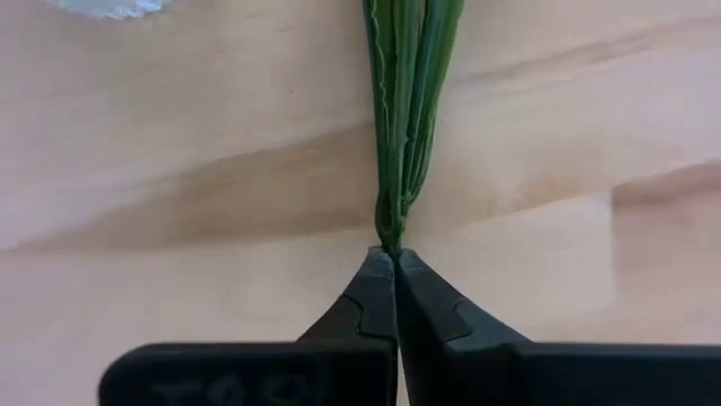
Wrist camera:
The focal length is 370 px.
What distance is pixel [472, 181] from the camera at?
11.2 centimeters
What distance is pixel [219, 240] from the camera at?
11.0 centimeters
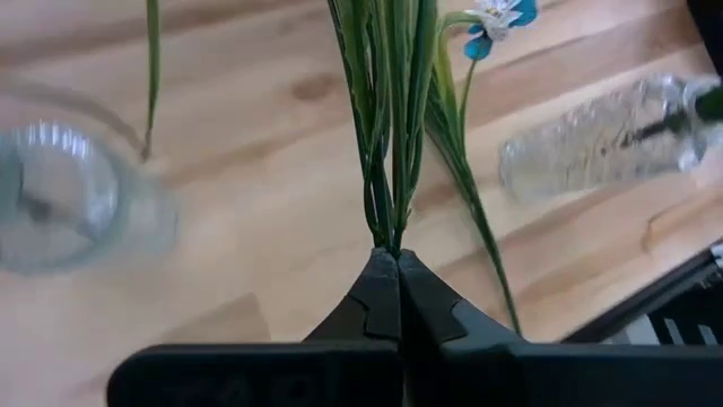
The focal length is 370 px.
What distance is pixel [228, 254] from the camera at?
23.7 centimeters
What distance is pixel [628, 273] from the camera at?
31.7 centimeters
